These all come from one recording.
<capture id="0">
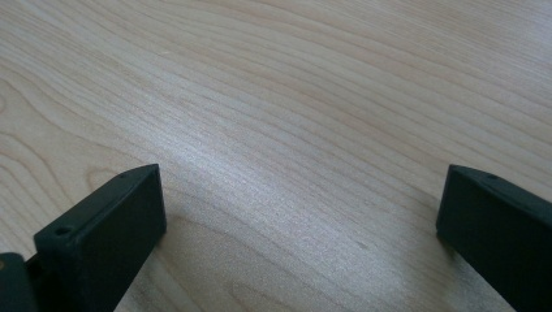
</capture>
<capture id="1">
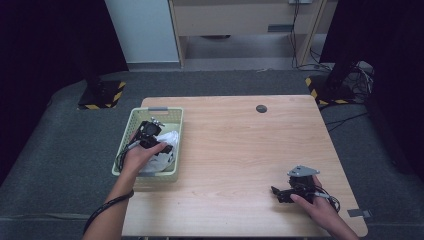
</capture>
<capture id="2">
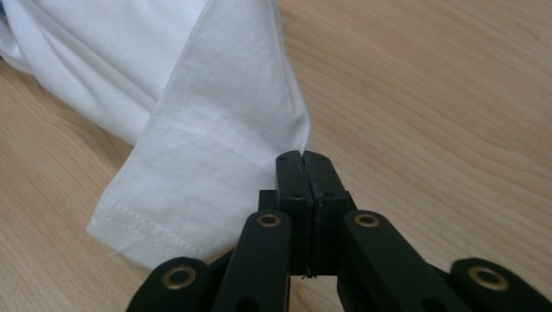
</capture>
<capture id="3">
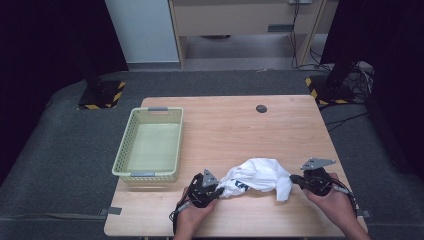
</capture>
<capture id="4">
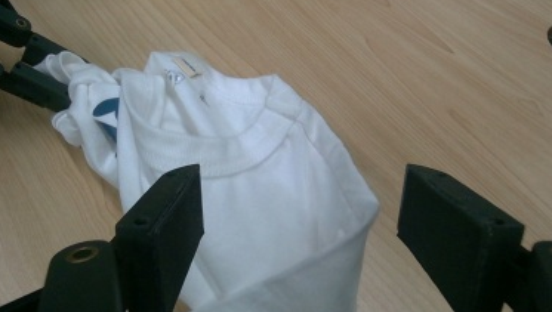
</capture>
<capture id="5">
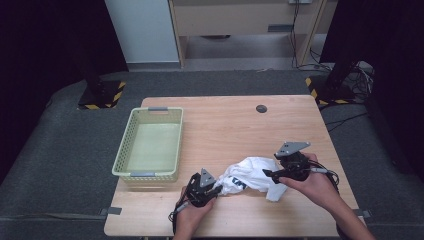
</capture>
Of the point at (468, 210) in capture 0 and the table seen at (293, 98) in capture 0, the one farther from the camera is the table seen at (293, 98) in capture 0.
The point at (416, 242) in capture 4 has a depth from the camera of 9.0cm.
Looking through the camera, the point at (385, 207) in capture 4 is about 20.9cm away.
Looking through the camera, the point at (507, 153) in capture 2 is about 15.6cm away.
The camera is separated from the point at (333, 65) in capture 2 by 18.0cm.
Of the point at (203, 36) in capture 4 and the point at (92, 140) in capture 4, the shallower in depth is the point at (92, 140) in capture 4.
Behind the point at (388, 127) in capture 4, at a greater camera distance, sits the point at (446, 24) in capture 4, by 5.5cm.
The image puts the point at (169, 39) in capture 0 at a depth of 13.6cm.
